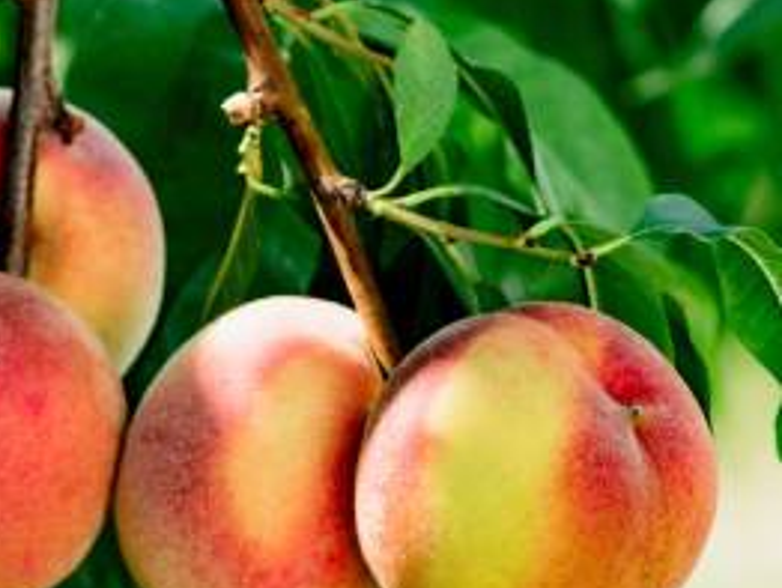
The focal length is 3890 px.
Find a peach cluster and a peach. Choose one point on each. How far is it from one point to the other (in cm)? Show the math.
Peach cluster: at (410, 490), depth ≈ 71.8 cm
Peach: at (258, 493), depth ≈ 74.7 cm
Gap across the image ≈ 2.7 cm
Depth gap = 74.7 − 71.8 = 2.9 cm
Distance = √(gap across the image² + depth gap²) = √(2.7² + 2.9²) = 4.0 cm
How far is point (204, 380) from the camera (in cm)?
75.6
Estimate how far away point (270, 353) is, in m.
0.75
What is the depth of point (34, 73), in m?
0.80
